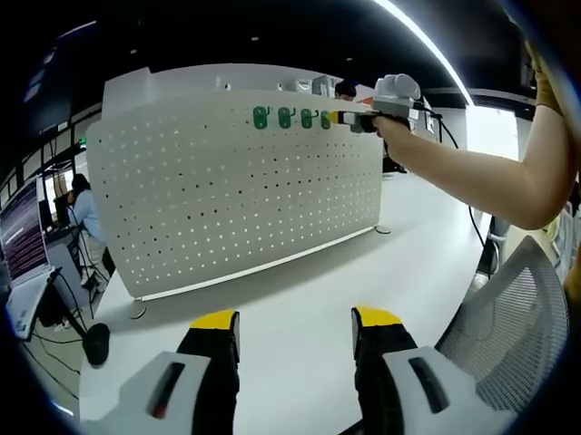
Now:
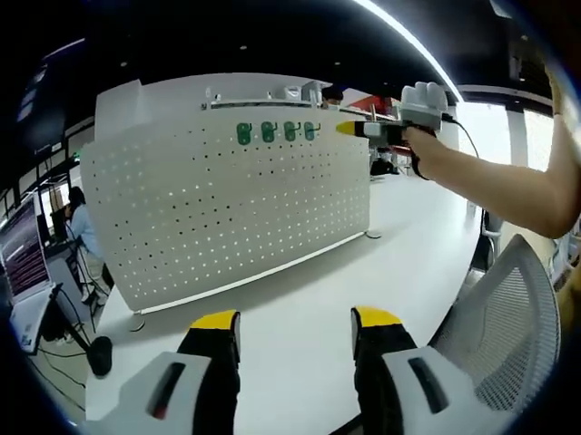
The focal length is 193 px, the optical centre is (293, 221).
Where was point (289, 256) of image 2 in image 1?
[299, 247]
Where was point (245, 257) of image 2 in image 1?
[254, 245]
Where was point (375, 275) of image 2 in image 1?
[385, 270]
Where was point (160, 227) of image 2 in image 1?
[167, 209]
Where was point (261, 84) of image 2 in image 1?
[271, 77]
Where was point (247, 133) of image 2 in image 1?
[264, 117]
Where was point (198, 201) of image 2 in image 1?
[209, 184]
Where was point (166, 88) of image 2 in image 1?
[175, 76]
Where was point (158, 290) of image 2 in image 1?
[161, 276]
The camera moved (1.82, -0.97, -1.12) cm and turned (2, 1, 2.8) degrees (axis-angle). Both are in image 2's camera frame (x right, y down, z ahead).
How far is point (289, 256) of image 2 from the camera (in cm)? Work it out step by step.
Match in image 1: (299, 247)
Lens distortion: small
With the camera's turn undone = (299, 247) rotated by (-2, -1, -2.8) degrees = (297, 254)
Shift in x = 297 − 289 = 8 px, too small to triangulate
Estimated depth ≈ 46.2 cm
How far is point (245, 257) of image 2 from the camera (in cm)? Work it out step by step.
Match in image 1: (254, 245)
Lens distortion: small
With the camera's turn undone = (254, 245) rotated by (-2, -1, -2.8) degrees = (252, 254)
Shift in x = 252 − 245 = 7 px, too small to triangulate
Estimated depth ≈ 40.2 cm
